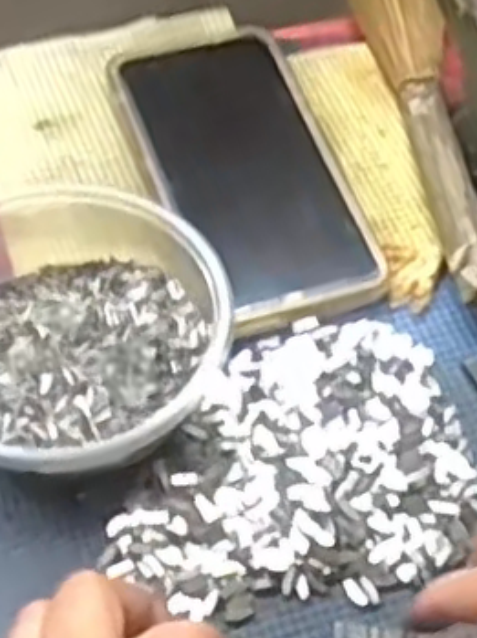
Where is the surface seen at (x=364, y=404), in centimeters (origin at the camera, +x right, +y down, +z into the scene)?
(4.6, 3.1, 39.5)

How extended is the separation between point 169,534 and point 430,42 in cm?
26.8

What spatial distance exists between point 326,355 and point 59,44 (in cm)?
21.0

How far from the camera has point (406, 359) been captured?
412 mm

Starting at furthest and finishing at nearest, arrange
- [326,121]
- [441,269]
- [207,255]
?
[326,121], [441,269], [207,255]

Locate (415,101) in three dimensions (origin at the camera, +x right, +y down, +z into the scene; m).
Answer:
(0.077, -0.093, 0.486)

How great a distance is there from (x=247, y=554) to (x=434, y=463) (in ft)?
0.249

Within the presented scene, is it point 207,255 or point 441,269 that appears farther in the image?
point 441,269

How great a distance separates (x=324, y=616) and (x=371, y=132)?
0.760ft

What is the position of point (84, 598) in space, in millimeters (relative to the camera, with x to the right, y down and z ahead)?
(-45, 82, 312)

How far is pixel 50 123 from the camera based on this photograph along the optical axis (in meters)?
0.494

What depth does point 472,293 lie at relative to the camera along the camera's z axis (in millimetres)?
414

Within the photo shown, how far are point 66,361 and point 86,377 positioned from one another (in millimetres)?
11

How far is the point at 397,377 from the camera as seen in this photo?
1.332 feet

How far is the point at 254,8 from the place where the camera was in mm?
688

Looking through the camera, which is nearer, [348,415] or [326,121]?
[348,415]

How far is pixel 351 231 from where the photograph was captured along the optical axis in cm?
44.3

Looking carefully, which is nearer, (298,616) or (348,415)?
(298,616)

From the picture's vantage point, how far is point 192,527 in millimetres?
365

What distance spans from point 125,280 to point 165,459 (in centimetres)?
7.1

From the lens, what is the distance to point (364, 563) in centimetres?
36.1

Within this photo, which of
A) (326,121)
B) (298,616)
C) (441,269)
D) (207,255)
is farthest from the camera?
(326,121)

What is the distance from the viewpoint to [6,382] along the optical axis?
38.1cm
